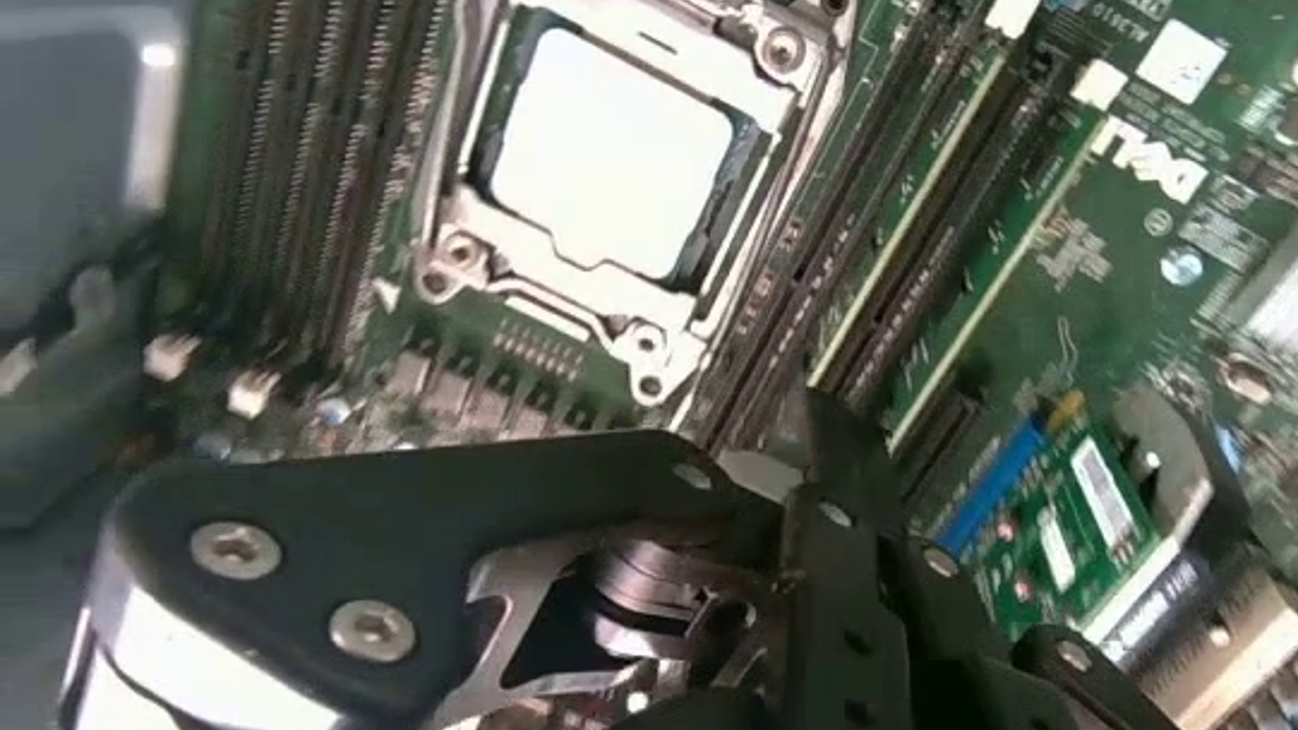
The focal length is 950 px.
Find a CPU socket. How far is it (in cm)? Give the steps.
Location: (632, 123)
Edges: (434, 123), (788, 200)
Apparent span = sqrt((788 - 434)**2 + (200 - 123)**2) = 362 px
Physical span ~ 7.8 cm
Depth = focal length * physical span / apparent span = 950 * 7.8 / 362 = 20.5 cm
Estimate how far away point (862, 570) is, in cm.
11.3
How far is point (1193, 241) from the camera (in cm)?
20.6
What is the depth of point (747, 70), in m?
0.190
